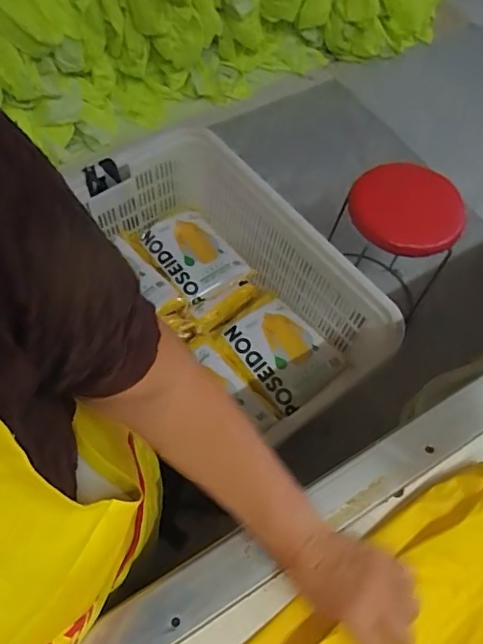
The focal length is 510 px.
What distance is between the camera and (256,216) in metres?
1.29

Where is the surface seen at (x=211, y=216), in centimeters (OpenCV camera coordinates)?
(-8.5, -29.2, 142.3)

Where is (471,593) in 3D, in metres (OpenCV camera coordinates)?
(0.203, 0.240, 0.447)

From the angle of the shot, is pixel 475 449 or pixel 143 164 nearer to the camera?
pixel 475 449

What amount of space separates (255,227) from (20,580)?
45.79 inches

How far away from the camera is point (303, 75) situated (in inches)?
82.03

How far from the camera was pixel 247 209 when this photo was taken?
1.30m

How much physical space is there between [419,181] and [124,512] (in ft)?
3.81

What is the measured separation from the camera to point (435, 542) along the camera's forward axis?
0.46 m

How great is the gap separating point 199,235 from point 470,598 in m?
1.15

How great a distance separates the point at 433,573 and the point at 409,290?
1.23m

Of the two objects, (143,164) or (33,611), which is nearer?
(33,611)

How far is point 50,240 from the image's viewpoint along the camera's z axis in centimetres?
21.4

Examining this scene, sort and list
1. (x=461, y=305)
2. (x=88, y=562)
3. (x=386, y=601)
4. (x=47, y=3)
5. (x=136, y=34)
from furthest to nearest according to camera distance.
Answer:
(x=461, y=305), (x=136, y=34), (x=47, y=3), (x=386, y=601), (x=88, y=562)

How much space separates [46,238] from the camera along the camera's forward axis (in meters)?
0.21

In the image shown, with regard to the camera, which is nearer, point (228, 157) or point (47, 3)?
point (228, 157)

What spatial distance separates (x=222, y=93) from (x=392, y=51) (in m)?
0.74

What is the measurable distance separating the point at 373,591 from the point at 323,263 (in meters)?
0.88

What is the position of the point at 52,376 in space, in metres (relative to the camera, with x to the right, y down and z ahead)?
(-0.092, 0.027, 0.243)

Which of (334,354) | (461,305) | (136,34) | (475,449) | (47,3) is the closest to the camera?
(475,449)

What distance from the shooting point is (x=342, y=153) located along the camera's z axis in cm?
172.3

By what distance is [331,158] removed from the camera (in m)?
1.73

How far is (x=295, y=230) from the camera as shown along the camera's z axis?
1.23m
